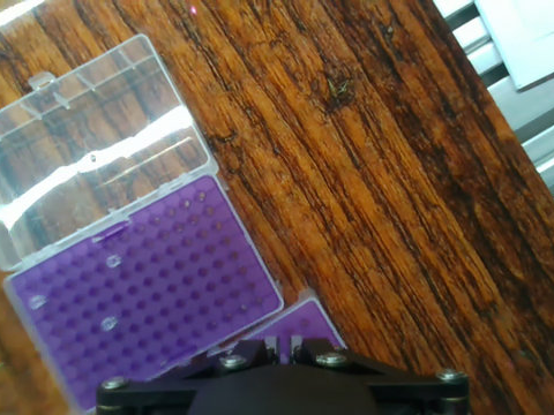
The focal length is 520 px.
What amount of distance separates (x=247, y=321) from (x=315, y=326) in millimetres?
36

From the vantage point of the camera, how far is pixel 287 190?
1.032 feet

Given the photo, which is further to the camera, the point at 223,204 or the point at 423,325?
the point at 423,325

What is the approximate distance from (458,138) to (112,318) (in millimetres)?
221

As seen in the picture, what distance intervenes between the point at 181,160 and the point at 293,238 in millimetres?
82

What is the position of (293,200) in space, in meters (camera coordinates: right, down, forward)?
(0.010, -0.005, 0.315)

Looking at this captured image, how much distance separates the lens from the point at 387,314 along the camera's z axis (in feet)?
1.030

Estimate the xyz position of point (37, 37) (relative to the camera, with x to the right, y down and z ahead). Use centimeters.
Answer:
(-14.3, -10.2, 31.7)

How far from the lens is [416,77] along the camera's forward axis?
310mm

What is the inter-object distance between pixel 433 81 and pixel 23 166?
250 millimetres

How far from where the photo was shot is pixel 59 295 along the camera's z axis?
0.274 m

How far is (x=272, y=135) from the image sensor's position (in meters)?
0.314

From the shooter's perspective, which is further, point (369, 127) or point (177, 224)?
point (369, 127)

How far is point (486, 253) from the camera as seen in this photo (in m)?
0.311

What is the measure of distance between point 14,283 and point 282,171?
15.6 cm

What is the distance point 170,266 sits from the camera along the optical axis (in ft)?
0.894

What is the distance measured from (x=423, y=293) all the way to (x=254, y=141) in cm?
13.7

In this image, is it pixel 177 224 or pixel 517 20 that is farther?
pixel 517 20

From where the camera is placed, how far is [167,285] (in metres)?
0.273

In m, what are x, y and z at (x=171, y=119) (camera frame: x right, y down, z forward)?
(-0.063, -0.053, 0.315)

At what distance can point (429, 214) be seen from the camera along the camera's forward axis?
1.021 feet
